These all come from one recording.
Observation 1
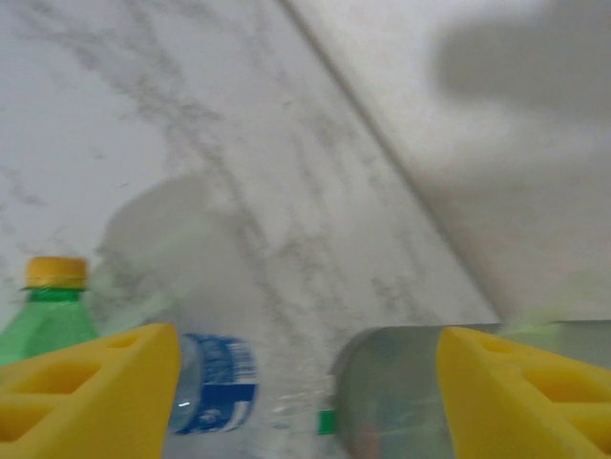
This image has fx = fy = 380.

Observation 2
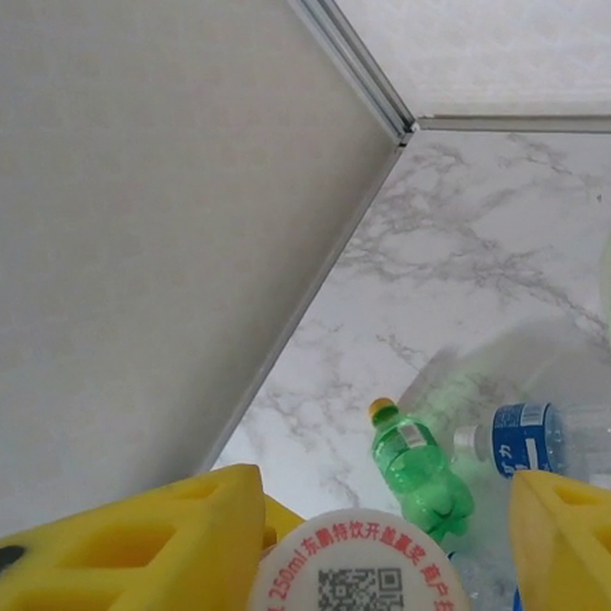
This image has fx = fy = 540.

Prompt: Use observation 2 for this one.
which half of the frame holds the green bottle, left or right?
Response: right

